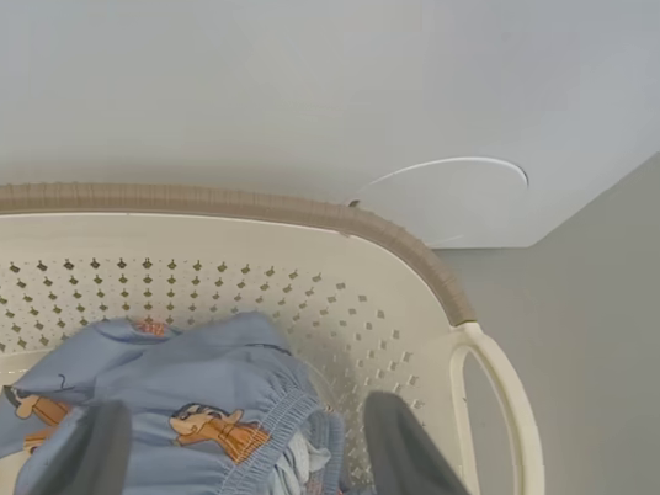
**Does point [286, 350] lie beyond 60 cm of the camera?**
nope

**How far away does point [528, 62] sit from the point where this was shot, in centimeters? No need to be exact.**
24 cm

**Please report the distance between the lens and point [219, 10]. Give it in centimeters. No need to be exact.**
19 cm

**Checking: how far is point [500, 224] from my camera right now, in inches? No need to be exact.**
15 in

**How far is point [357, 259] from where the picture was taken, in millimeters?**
277 mm

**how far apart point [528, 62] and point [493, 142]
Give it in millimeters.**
54 mm

